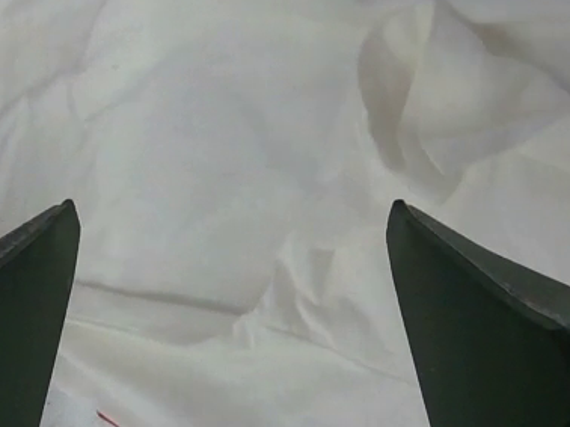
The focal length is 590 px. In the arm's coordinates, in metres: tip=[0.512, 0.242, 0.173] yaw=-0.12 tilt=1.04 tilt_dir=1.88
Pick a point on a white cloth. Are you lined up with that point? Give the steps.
White cloth: pixel (232, 85)
Where the gripper would land if it went straight down: (428, 192)
Gap right in the picture ≈ -0.114 m
Gap up in the picture ≈ 0.060 m
Picture right, in the arm's axes = (cos(yaw), sin(yaw)) = (cos(-0.12), sin(-0.12)) = (0.993, -0.120)
Picture up, in the arm's axes = (-sin(yaw), cos(yaw)) = (0.120, 0.993)
Move = gap right · picture right + gap up · picture up = -0.114 · (0.993, -0.120) + 0.060 · (0.120, 0.993) = (-0.106, 0.073) m
Target = tip + move = (0.512, 0.242) + (-0.106, 0.073) = (0.406, 0.315) m
Distance to move = √((-0.106)² + 0.073²) = 0.129 m
Lined up (within 0.02 m)? 0.129 ≥ 0.02, so no
